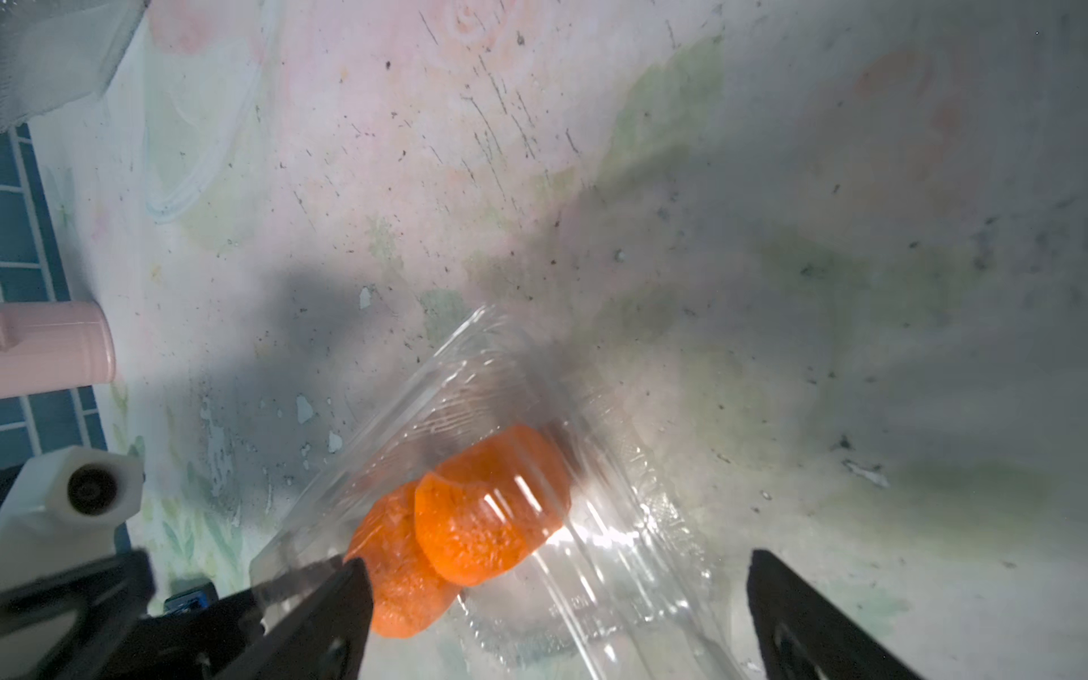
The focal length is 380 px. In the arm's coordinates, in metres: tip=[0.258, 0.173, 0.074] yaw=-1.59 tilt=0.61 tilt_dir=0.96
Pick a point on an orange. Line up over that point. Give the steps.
Orange: at (493, 499)
Spot straight below the gripper: (631, 468)
Gap right in the image: about -0.039 m
Gap up in the image: about -0.006 m
Image right, in the arm's axes = (cos(yaw), sin(yaw)) = (cos(-1.59), sin(-1.59)) = (-0.019, -1.000)
Image up, in the arm's axes = (-sin(yaw), cos(yaw)) = (1.000, -0.019)
Move = gap right * image right + gap up * image up = -0.039 * (-0.019, -1.000) + (-0.006) * (1.000, -0.019) = (-0.005, 0.039) m
Goal = tip + move = (0.258, 0.173) + (-0.005, 0.039) = (0.253, 0.212) m
Length of the move = sqrt((-0.005)^2 + 0.039^2) = 0.039 m
Already lined up (within 0.02 m)? 0.039 >= 0.02, so no
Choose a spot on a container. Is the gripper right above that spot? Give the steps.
Container: at (602, 607)
Spot straight below the gripper: (631, 468)
Gap right in the image: about -0.010 m
Gap up in the image: about -0.059 m
Image right, in the arm's axes = (cos(yaw), sin(yaw)) = (cos(-1.59), sin(-1.59)) = (-0.019, -1.000)
Image up, in the arm's axes = (-sin(yaw), cos(yaw)) = (1.000, -0.019)
Move = gap right * image right + gap up * image up = -0.010 * (-0.019, -1.000) + (-0.059) * (1.000, -0.019) = (-0.059, 0.011) m
Goal = tip + move = (0.258, 0.173) + (-0.059, 0.011) = (0.199, 0.184) m
Length of the move = sqrt((-0.059)^2 + 0.011^2) = 0.060 m
Lined up (within 0.02 m)? 0.060 >= 0.02, so no
